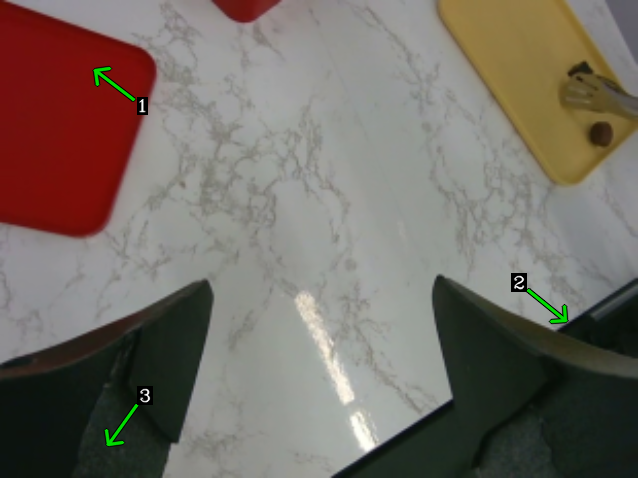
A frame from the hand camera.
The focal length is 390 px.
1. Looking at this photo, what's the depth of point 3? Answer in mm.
I'd say 78 millimetres.
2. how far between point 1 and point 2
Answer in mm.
Estimated: 570 millimetres.
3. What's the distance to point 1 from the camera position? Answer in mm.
Around 349 millimetres.
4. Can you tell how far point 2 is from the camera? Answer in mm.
About 467 millimetres.
